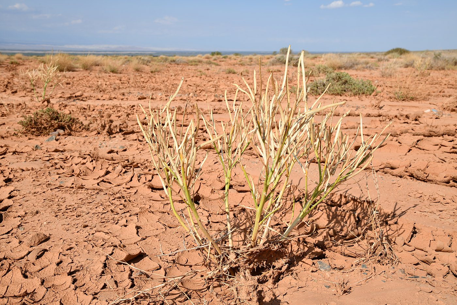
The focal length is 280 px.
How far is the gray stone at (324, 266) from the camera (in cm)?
197.9
